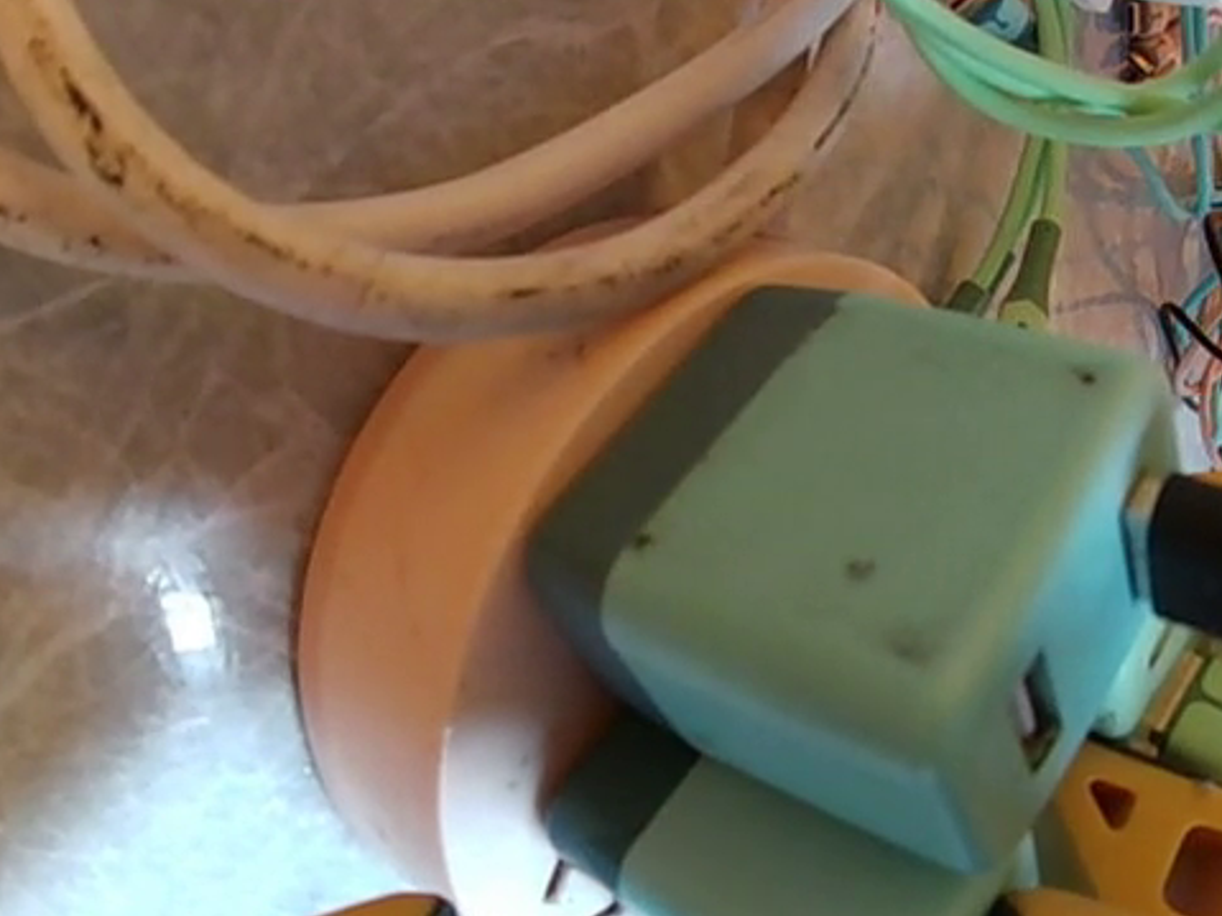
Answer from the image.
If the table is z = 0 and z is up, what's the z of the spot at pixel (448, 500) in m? 0.020 metres
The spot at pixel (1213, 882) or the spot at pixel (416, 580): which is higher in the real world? The spot at pixel (1213, 882)
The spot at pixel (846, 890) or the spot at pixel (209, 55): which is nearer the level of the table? The spot at pixel (209, 55)
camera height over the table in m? 0.098 metres
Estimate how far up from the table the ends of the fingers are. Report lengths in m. 0.054 metres
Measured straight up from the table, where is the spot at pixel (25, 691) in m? 0.000 metres
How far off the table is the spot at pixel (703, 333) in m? 0.030 metres
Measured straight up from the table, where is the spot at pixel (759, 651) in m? 0.056 metres
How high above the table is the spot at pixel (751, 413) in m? 0.042 metres
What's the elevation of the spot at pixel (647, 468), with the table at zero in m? 0.036 metres
